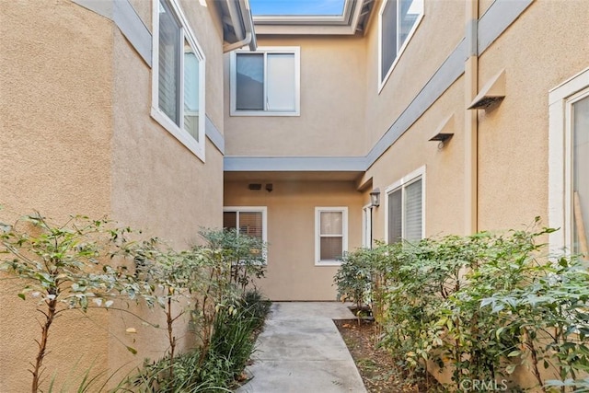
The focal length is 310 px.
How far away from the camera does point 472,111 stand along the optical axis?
3.06 m

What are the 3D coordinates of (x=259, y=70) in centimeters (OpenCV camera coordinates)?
(-90, -327, 804)

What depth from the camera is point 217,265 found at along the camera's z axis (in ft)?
11.5

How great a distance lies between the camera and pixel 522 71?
2447 millimetres

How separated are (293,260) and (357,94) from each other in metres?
4.79

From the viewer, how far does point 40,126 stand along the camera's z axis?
7.42 ft

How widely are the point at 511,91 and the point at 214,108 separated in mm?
4600

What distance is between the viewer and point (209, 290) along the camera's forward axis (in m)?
3.57

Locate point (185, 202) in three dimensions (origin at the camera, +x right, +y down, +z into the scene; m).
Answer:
(-1.47, 0.09, 4.16)

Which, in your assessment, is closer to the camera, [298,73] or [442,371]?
[442,371]

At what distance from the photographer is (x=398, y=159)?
536 centimetres

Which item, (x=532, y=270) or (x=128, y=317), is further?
(x=128, y=317)

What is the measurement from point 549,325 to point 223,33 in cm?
682

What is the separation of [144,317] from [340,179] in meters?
6.67

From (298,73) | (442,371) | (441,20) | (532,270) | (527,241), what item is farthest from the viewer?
(298,73)

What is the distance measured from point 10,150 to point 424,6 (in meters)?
4.86

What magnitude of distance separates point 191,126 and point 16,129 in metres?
2.51

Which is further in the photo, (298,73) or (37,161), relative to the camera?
(298,73)

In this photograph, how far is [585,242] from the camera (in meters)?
1.93

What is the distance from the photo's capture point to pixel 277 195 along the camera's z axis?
28.9 ft

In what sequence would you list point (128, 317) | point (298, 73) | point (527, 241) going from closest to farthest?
1. point (527, 241)
2. point (128, 317)
3. point (298, 73)

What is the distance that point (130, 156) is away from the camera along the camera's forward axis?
2723 millimetres

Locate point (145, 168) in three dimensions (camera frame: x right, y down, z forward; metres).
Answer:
(-1.44, -0.27, 3.00)
